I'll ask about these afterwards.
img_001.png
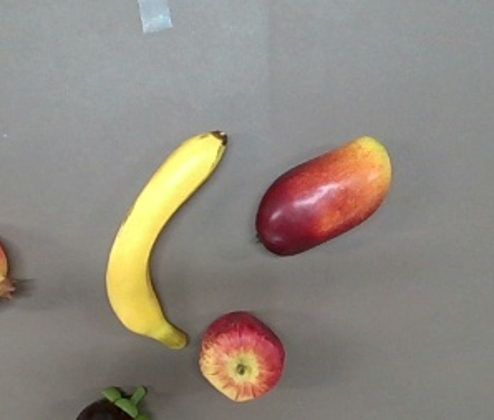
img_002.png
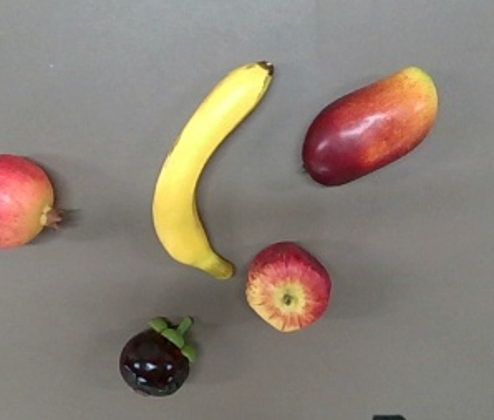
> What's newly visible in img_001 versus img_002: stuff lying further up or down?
up
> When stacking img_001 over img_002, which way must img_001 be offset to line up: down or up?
up
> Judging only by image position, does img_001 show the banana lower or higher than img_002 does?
lower
